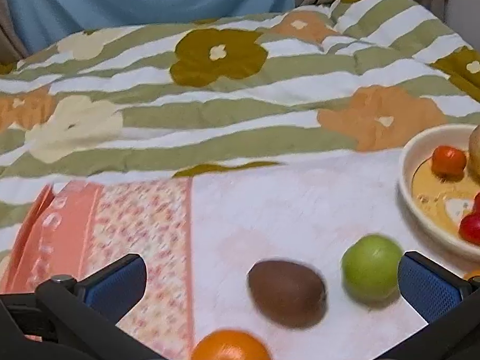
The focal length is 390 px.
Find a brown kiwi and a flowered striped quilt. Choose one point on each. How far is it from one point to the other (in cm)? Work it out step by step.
Brown kiwi: at (287, 292), depth ≈ 28.6 cm
Flowered striped quilt: at (200, 98), depth ≈ 88.2 cm
Offset in the image plane ≈ 31.0 cm
Depth offset = 88.2 - 28.6 = 59.6 cm
Straight-line distance = √(offset in the image plane² + depth offset²) = √(31.0² + 59.6²) = 67.2 cm
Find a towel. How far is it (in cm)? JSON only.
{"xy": [143, 218], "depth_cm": 39.2}
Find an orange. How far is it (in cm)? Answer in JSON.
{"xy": [230, 348], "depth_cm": 24.0}
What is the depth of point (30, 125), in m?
0.839
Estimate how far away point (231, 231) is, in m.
0.374
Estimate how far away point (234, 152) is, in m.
0.750
